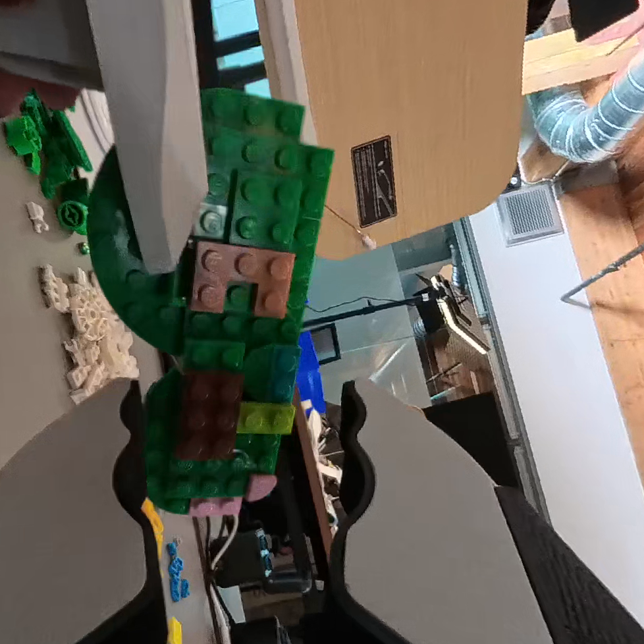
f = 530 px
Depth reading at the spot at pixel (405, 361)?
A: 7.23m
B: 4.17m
B
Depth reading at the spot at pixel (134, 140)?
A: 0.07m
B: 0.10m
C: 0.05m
B
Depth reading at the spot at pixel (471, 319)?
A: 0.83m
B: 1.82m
B
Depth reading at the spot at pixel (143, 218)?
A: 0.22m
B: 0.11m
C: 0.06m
B
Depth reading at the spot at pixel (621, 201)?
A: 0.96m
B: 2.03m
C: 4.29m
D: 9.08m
C
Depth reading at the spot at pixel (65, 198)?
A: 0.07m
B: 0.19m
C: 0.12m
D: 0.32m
D
